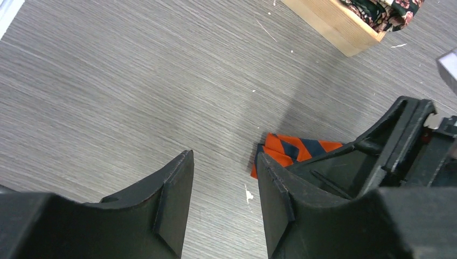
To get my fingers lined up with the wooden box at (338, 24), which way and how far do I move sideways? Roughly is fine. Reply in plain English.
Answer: The side offset from the fingertips to the wooden box works out to 132 millimeters right.
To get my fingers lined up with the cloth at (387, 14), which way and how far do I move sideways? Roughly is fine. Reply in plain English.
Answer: The side offset from the fingertips to the cloth at (387, 14) works out to 172 millimeters right.
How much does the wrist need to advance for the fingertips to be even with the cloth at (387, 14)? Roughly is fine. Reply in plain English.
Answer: Along the gripper's pointing direction, the cloth at (387, 14) lies ahead of the fingertips by 170 millimeters.
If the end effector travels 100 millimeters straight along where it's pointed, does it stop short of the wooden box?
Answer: yep
